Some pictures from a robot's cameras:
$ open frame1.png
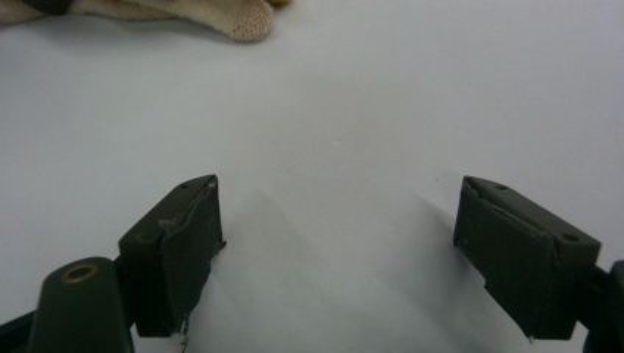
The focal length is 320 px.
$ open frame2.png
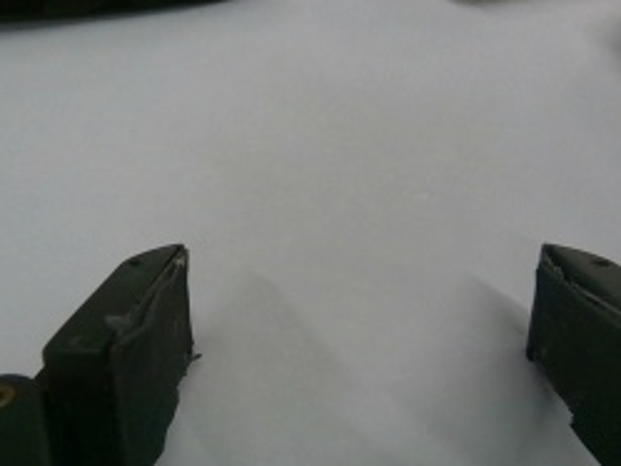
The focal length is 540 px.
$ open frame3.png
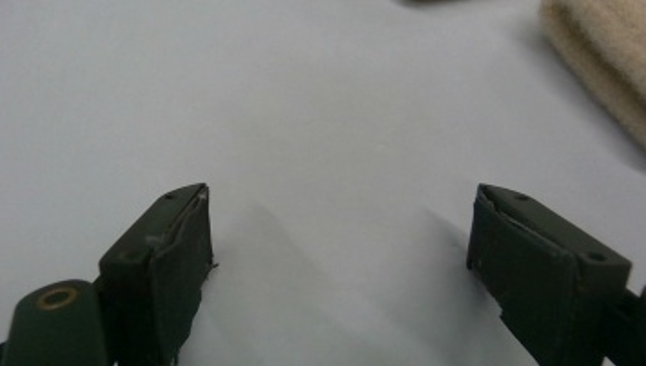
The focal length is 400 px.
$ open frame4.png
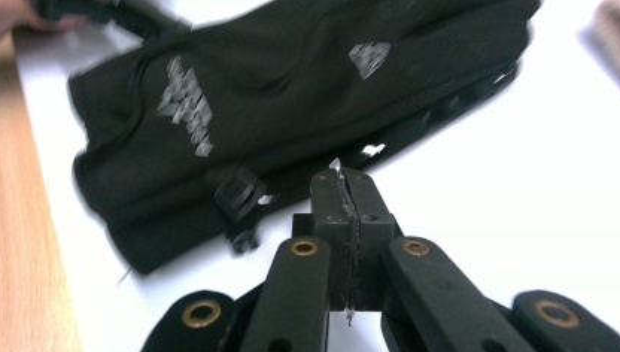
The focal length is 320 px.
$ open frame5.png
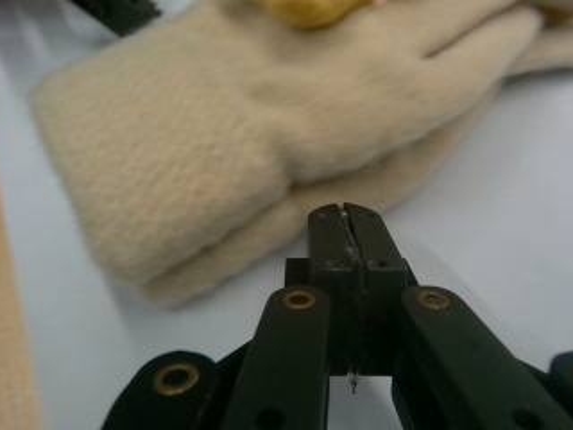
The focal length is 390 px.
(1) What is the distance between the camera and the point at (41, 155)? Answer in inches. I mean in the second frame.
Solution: Approx. 5.4 inches.
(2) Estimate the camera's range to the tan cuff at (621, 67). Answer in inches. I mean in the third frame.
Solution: Approx. 5.0 inches.
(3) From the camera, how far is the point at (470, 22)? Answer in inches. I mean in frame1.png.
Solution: Approx. 6.3 inches.
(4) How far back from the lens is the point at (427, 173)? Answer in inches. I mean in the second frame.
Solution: Approx. 5.2 inches.
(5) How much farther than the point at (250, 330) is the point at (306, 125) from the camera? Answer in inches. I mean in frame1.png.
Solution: Approx. 1.4 inches.
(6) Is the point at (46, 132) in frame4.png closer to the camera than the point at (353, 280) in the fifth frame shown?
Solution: No.
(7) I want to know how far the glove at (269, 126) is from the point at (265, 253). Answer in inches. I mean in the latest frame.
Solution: Approx. 1.5 inches.
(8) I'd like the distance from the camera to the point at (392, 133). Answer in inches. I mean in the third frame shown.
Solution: Approx. 5.2 inches.
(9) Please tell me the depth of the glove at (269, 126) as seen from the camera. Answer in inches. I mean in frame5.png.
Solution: Approx. 4.5 inches.
